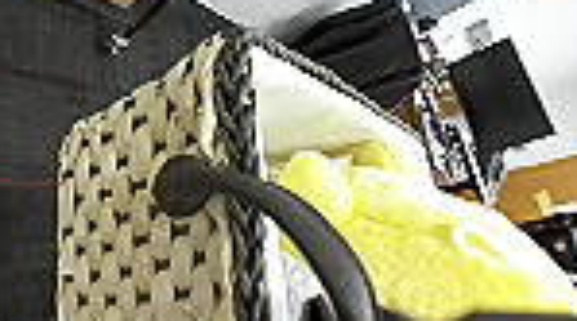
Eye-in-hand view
- camera-to-surface at <501, 145> distance: 198 cm
- camera-to-surface at <36, 299> distance: 88 cm
- camera-to-surface at <114, 67> distance: 132 cm
